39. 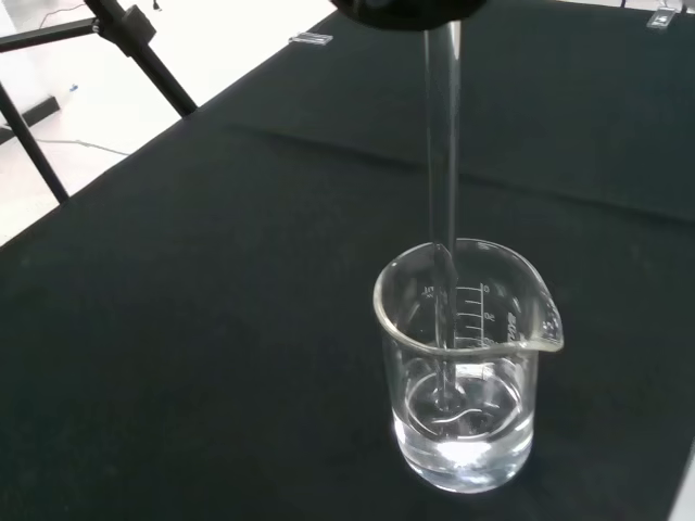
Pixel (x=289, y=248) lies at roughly 45 cm from the camera.
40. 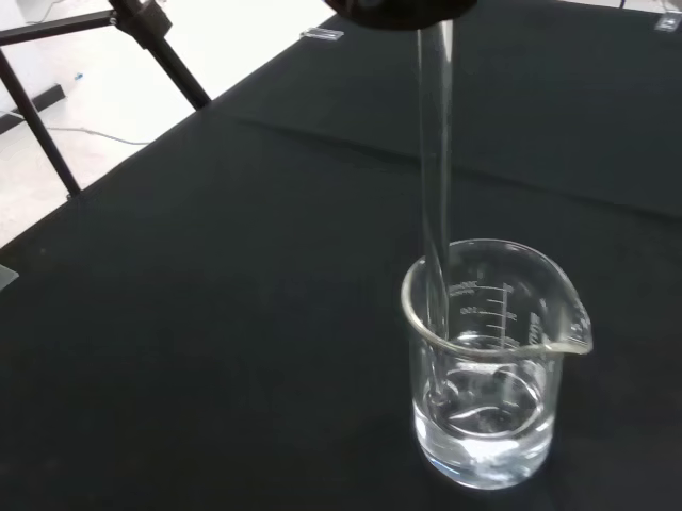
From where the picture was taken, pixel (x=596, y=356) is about 35 cm away.
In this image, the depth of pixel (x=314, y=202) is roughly 48 cm.
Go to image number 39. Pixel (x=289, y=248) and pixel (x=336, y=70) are 27 cm apart.
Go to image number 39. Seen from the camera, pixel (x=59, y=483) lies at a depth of 33 cm.
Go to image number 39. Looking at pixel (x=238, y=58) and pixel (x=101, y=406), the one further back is pixel (x=238, y=58).
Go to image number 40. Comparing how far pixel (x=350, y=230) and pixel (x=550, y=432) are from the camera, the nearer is pixel (x=550, y=432).
